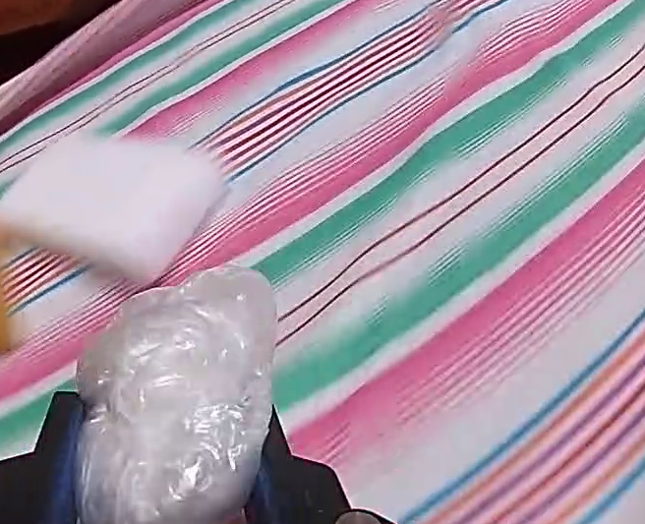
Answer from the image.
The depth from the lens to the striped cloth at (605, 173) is nineteen centimetres.
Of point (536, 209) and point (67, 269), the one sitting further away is point (67, 269).
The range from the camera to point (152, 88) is twenty-nine centimetres.
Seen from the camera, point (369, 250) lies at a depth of twenty centimetres.
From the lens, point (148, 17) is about thirty-two centimetres away.
